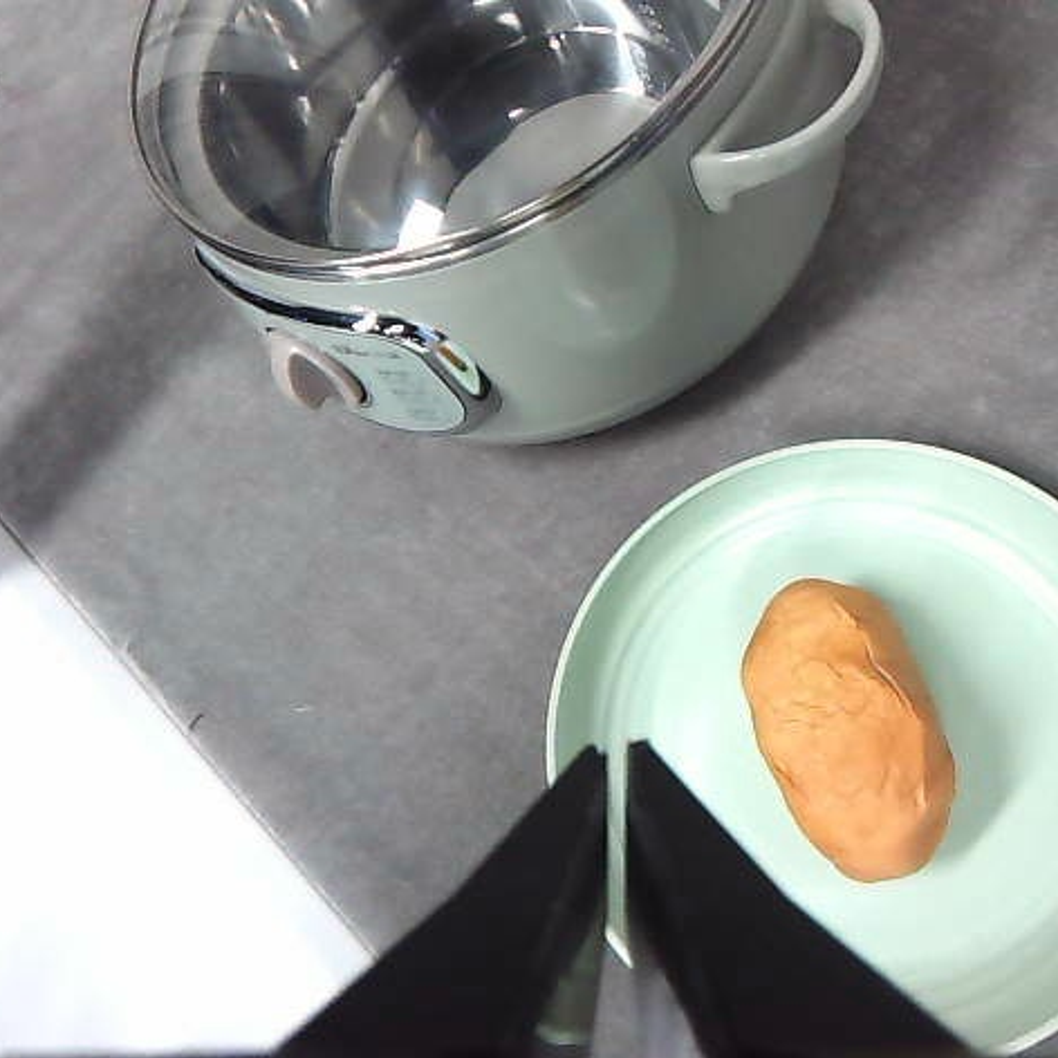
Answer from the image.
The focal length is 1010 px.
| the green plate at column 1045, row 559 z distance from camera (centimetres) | 33.1 |
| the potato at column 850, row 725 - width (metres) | 0.053 |
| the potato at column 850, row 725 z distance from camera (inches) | 11.7 |
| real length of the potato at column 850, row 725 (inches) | 3.6 |
